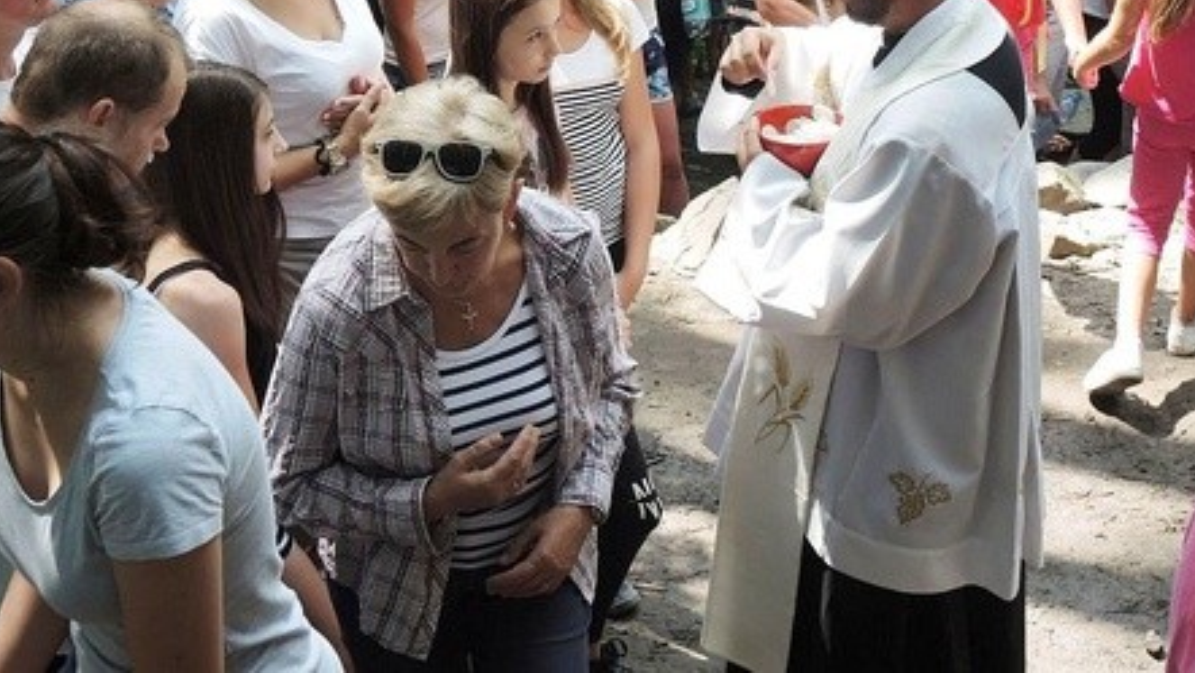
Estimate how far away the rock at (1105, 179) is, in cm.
756.1
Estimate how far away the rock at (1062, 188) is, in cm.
734.4
